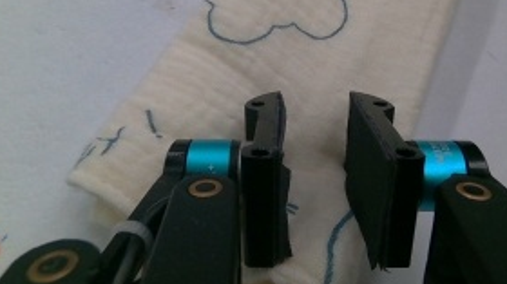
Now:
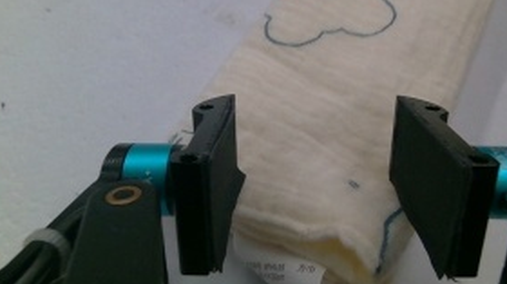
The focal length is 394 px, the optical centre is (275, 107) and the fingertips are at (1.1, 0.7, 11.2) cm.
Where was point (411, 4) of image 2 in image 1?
out of view
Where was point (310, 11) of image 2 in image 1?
out of view
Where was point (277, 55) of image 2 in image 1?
[223, 55]
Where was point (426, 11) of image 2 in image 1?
[385, 3]
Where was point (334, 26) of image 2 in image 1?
[285, 19]
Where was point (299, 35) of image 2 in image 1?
[247, 29]
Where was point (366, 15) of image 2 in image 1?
[320, 6]
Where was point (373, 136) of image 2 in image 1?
[328, 141]
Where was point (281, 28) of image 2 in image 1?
[226, 19]
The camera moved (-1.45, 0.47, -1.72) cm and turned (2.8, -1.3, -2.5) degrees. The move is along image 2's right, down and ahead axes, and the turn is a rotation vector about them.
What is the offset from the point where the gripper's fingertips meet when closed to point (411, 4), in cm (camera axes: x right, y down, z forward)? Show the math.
In image 1: out of view, so can't triangulate
Estimated depth ≈ 14.6 cm
Right of the camera = (x − centre x) × depth ÷ focal length = (411 − 275) × 14.6 ÷ 394 = 5.0 cm
Down from the camera = (y − centre y) × depth ÷ focal length = (4 − 107) × 14.6 ÷ 394 = -3.8 cm
Offset = (right, down, depth) − fingertips = (5.0, -3.8, 14.6) − (1.1, 0.7, 11.2) = (3.9, -4.5, 3.4) cm
Between the fingers? no
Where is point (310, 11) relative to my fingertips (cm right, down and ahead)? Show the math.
In image 1: out of view, so can't triangulate
Estimated depth ≈ 13.4 cm
Right of the camera = (x − centre x) × depth ÷ focal length = (310 − 275) × 13.4 ÷ 394 = 1.2 cm
Down from the camera = (y − centre y) × depth ÷ focal length = (11 − 107) × 13.4 ÷ 394 = -3.3 cm
Offset = (right, down, depth) − fingertips = (1.2, -3.3, 13.4) − (1.1, 0.7, 11.2) = (0.1, -4.0, 2.2) cm
Between the fingers? no
